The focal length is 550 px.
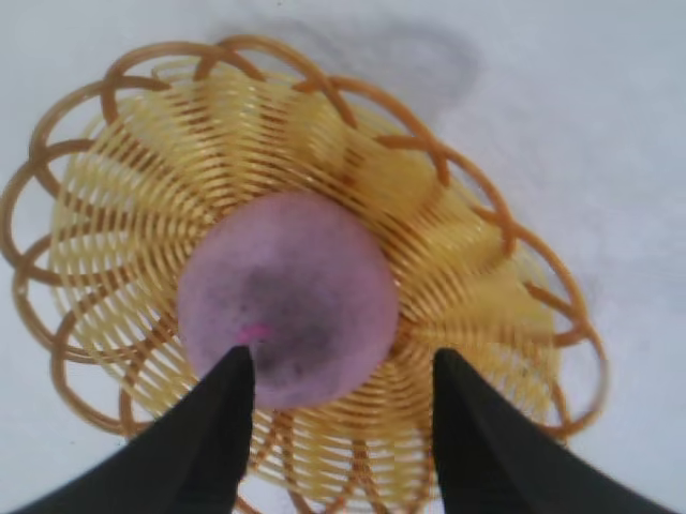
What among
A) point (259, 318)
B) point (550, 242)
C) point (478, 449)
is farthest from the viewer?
point (550, 242)

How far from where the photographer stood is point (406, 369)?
7.14 inches

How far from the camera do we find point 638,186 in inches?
7.25

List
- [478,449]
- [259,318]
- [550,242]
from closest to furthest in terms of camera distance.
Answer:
1. [478,449]
2. [259,318]
3. [550,242]

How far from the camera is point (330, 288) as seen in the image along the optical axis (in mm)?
141

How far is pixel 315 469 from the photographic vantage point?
7.50 inches

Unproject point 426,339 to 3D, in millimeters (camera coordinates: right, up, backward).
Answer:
(26, -31, -177)

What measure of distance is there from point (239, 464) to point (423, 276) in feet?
0.274

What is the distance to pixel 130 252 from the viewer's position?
0.178 meters

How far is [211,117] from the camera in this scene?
0.164 metres

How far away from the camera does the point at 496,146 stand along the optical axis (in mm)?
182

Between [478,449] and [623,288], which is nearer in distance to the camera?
[478,449]

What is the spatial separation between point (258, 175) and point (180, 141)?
0.025m

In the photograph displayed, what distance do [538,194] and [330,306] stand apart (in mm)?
87

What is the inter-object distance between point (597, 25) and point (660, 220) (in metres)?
0.068

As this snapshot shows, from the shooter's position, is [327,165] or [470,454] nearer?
[470,454]

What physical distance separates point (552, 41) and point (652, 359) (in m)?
0.113

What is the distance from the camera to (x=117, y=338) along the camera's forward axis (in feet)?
0.574

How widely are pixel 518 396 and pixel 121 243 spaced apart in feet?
0.446

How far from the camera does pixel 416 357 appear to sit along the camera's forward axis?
17.9 centimetres

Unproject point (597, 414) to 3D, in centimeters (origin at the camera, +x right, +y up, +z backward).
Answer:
(8.9, -6.0, -19.6)

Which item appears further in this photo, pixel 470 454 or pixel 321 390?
pixel 321 390

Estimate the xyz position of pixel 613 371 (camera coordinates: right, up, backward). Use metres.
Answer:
(0.093, -0.044, -0.194)
